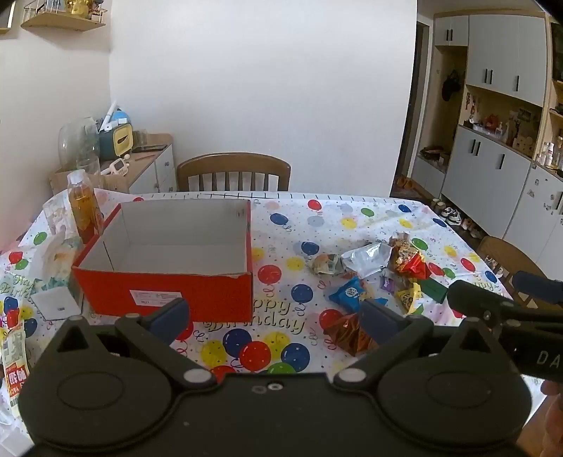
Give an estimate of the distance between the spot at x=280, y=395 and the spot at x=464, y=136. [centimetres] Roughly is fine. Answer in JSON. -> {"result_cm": 282}
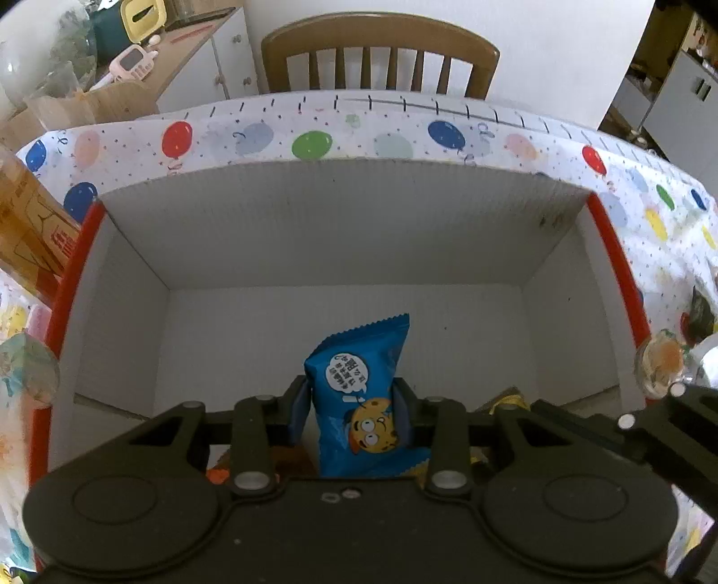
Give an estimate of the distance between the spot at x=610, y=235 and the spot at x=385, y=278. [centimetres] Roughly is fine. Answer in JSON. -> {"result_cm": 14}
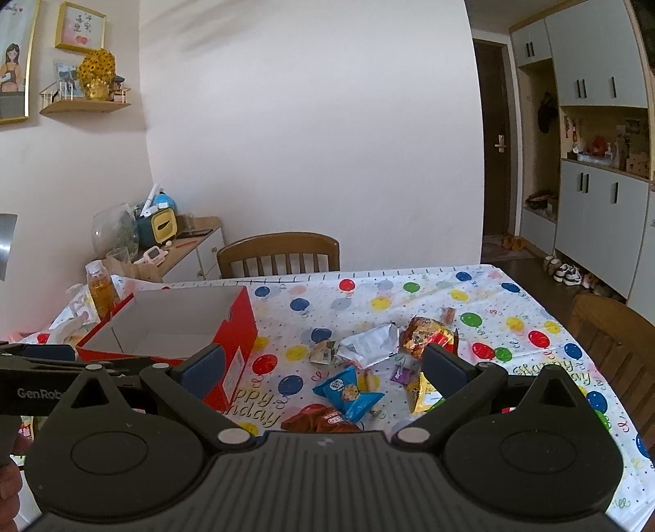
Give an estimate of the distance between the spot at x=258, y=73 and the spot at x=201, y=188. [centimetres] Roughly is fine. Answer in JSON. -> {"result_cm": 60}
